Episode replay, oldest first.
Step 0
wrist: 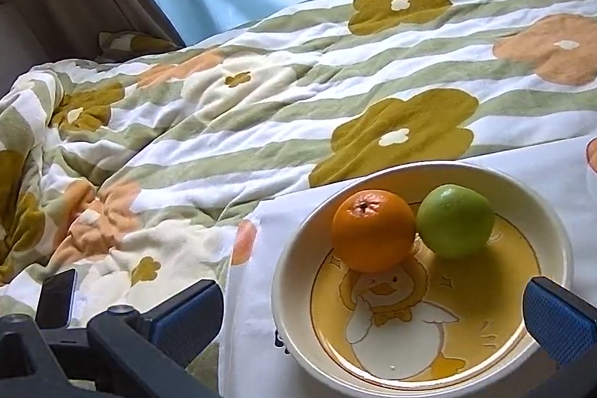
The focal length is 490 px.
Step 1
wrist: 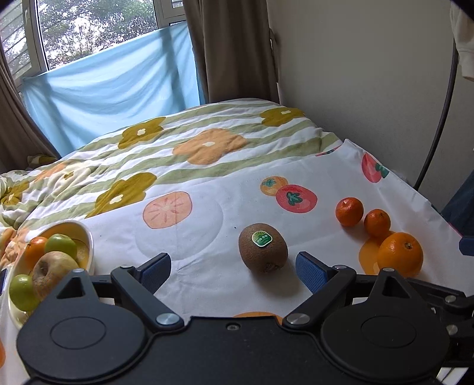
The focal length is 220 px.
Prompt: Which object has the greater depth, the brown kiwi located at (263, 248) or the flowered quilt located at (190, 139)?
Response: the flowered quilt

